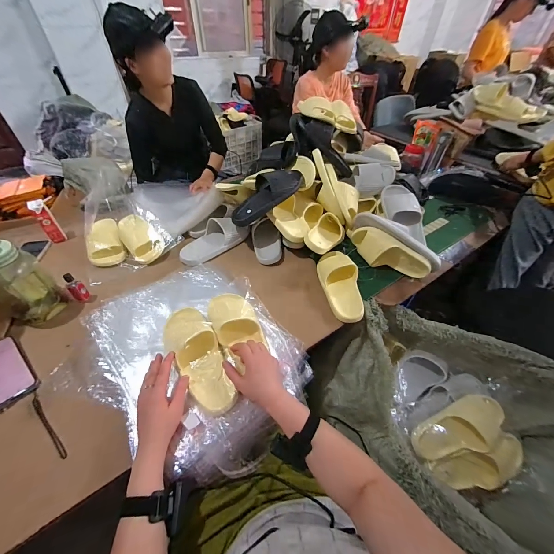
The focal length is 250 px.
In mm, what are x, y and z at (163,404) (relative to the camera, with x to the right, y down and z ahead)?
(-208, 233, 455)

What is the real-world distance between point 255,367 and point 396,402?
0.452 meters

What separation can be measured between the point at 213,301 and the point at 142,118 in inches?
45.35

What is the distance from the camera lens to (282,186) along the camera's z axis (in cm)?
77.5

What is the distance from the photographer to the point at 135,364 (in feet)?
1.772

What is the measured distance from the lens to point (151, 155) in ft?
4.345

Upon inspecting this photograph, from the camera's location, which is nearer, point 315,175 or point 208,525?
point 208,525

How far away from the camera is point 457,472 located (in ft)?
2.142

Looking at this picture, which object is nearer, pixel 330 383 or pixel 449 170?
pixel 330 383

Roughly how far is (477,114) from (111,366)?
2.246 m

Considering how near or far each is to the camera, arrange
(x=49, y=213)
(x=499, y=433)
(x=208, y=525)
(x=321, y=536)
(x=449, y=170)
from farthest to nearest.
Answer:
(x=449, y=170), (x=49, y=213), (x=499, y=433), (x=208, y=525), (x=321, y=536)

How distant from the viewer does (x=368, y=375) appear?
68.6cm

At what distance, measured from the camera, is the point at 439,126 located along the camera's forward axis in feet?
4.239

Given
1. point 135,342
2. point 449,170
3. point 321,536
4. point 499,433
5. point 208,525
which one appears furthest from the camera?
point 449,170

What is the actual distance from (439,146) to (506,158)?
11.76 inches

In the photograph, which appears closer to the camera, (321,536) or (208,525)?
(321,536)

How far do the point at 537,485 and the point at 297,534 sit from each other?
69.3 centimetres

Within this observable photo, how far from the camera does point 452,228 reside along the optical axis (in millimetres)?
1108

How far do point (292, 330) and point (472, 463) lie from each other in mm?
577

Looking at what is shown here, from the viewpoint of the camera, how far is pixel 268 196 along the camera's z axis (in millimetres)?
788

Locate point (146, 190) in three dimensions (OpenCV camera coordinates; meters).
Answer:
(-0.595, -0.396, 1.132)

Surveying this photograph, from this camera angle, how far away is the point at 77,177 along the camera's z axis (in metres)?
1.248

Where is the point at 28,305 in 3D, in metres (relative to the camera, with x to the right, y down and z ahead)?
(-0.610, 0.071, 0.610)
